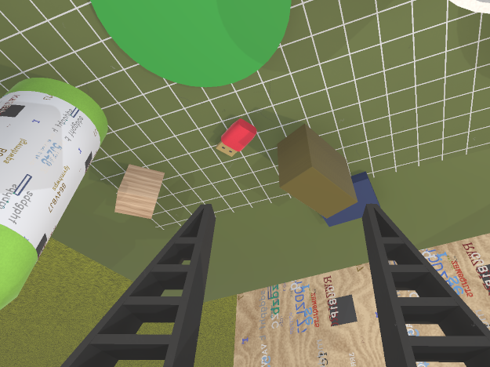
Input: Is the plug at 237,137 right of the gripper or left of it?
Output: For alignment with the plug at 237,137, the direction of travel is left.
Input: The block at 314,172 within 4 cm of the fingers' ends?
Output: No.
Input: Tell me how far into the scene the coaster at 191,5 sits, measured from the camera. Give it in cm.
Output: The picture puts the coaster at 191,5 at a depth of 16.2 cm.
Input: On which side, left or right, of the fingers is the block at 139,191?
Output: To bring the tool in line with the block at 139,191, nudge it left.
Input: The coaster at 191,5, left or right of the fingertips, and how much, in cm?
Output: The lateral shift required before the jaws line up with the coaster at 191,5 is 5.0 cm left.
